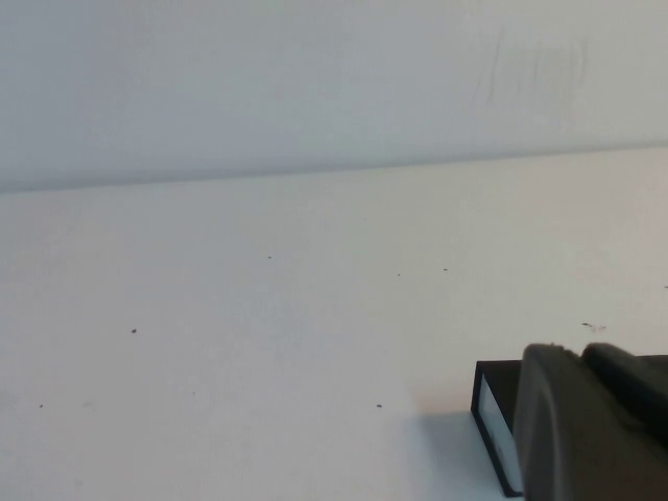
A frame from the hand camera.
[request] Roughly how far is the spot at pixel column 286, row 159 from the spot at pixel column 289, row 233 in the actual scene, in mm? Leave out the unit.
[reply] 136
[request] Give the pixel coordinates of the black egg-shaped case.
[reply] Black egg-shaped case not visible
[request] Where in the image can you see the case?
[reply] column 496, row 418
